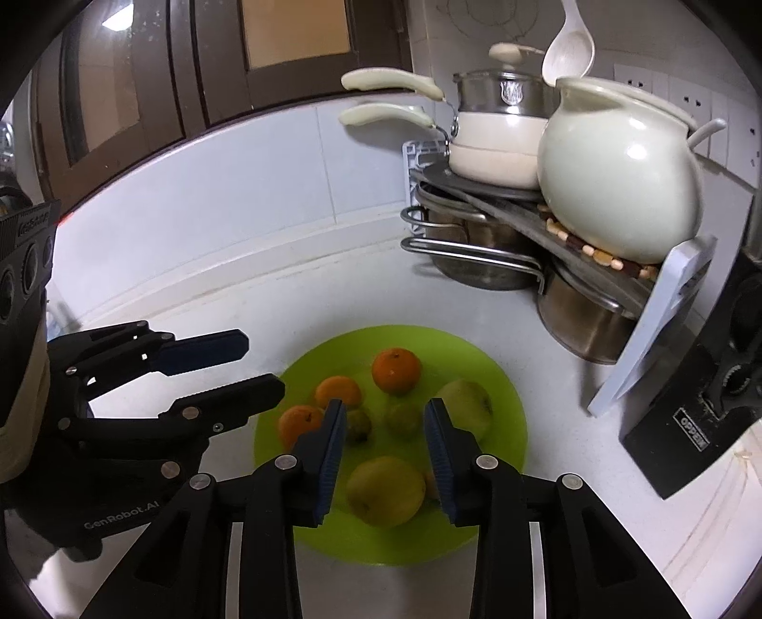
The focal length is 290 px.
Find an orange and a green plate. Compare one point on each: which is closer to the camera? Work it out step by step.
Orange: at (395, 370), depth ≈ 23.8 cm
Green plate: at (448, 357), depth ≈ 27.0 cm
Compare the depths: 23.8 < 27.0
Answer: orange
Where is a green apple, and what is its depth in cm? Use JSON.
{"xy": [466, 400], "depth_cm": 19.5}
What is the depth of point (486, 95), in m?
0.237
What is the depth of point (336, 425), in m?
0.100
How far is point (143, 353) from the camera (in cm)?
11.2
